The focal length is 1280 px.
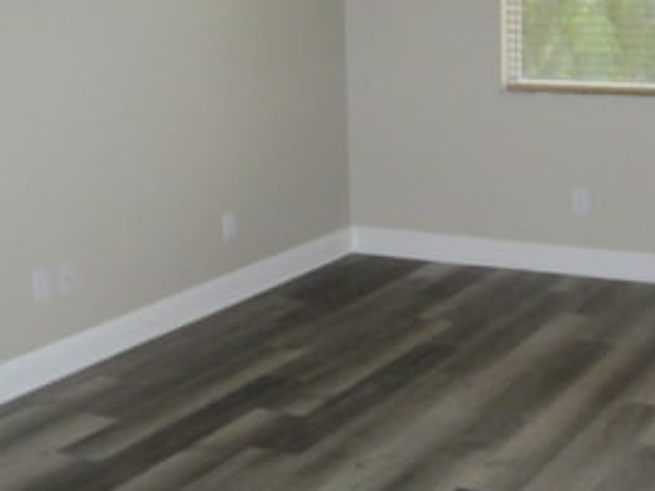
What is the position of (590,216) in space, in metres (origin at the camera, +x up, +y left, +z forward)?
(0.13, -1.16, 5.57)

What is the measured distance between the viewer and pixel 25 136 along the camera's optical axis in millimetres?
4261

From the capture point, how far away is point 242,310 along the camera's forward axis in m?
5.24

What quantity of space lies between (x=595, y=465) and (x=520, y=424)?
0.37 m

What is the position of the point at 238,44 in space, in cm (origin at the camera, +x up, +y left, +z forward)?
(82, 36, 527)

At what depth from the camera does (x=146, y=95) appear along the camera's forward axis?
4792 millimetres

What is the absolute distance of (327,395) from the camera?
421 centimetres

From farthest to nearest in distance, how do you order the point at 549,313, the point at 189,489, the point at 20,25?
the point at 549,313
the point at 20,25
the point at 189,489

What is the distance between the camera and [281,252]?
18.5 feet

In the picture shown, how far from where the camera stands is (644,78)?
5.36 meters

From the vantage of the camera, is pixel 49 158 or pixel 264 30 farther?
pixel 264 30

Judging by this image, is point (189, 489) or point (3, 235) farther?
point (3, 235)

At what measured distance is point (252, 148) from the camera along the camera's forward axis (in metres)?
5.41

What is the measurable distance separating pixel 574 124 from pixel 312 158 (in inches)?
46.7

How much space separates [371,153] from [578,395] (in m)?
2.24

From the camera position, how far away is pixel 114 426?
4.01 meters

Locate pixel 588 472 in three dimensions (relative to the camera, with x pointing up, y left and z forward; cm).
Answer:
(-63, -73, 351)

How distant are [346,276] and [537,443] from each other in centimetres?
210

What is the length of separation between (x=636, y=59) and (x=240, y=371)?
2215 millimetres

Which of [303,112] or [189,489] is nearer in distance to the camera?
[189,489]

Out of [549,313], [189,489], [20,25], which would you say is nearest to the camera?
[189,489]

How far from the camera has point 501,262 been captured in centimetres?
581

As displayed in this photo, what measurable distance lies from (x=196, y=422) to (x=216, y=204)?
1396 mm
